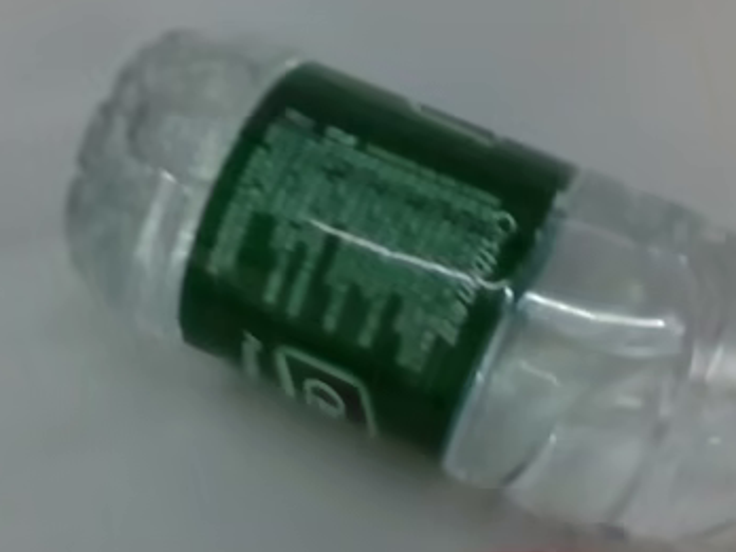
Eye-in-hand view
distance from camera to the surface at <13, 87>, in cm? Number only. 30.1
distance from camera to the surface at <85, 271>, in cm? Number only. 24.1
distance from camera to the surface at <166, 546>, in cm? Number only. 24.9
